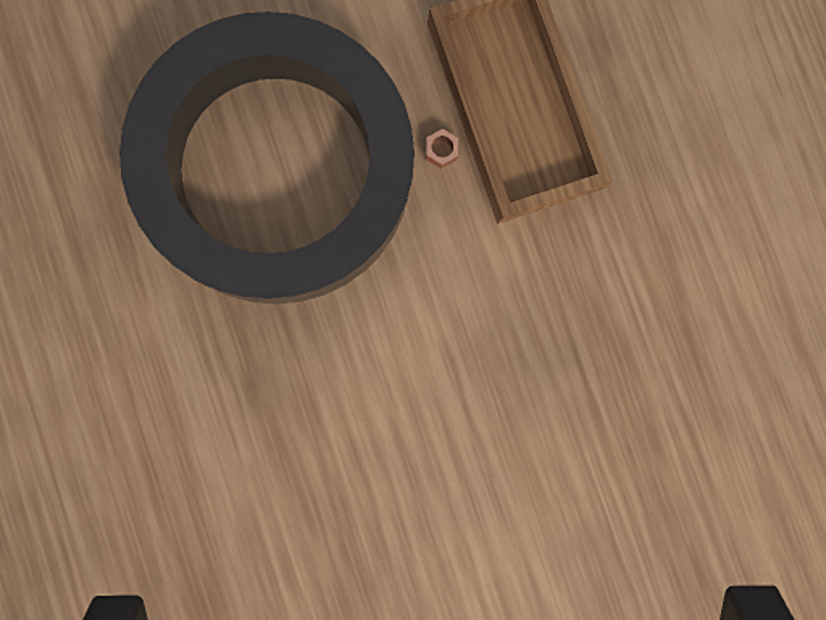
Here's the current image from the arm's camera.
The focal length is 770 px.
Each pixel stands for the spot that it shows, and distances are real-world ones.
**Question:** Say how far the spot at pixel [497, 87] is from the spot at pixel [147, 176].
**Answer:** 143mm.

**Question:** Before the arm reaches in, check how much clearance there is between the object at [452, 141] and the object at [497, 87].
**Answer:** 5mm.

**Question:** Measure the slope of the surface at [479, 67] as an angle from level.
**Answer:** 0°.

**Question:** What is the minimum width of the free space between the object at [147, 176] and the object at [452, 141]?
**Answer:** 6mm.

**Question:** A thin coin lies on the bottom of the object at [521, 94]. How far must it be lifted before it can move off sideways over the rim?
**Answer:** 9mm.

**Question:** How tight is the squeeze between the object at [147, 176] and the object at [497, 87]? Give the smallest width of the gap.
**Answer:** 24mm.

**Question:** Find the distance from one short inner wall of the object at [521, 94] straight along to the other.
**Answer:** 80mm.

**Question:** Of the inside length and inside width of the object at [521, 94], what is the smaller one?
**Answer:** 38mm.

